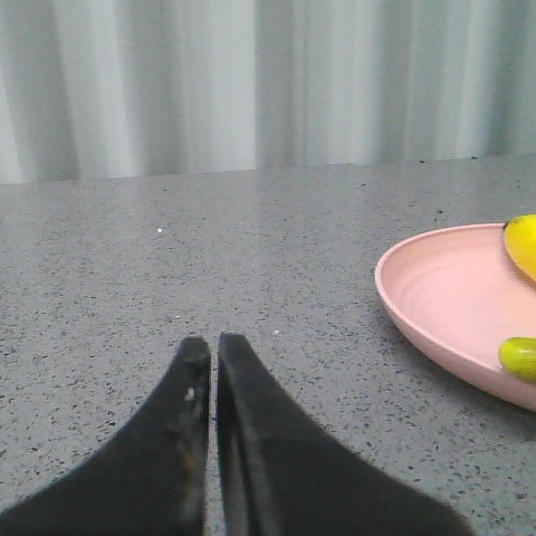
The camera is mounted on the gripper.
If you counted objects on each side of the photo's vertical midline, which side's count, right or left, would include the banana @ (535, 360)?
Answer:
Right
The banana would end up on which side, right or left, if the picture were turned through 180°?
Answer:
Left
